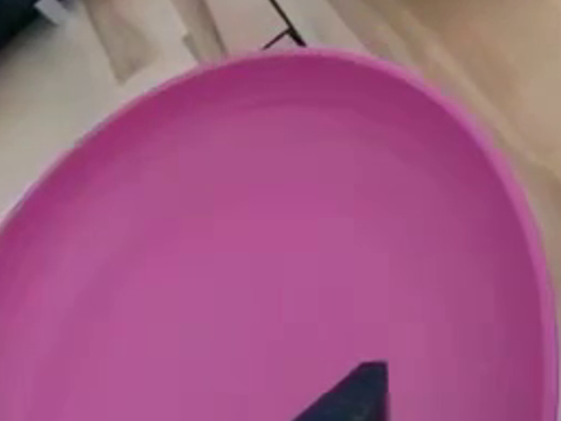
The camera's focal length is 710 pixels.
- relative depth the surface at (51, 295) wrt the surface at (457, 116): 3.1 in
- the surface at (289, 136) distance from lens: 8.3 in
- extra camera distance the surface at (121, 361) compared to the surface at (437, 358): 2.3 in
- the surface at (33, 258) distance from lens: 9.5 in
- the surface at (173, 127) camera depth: 9.1 in
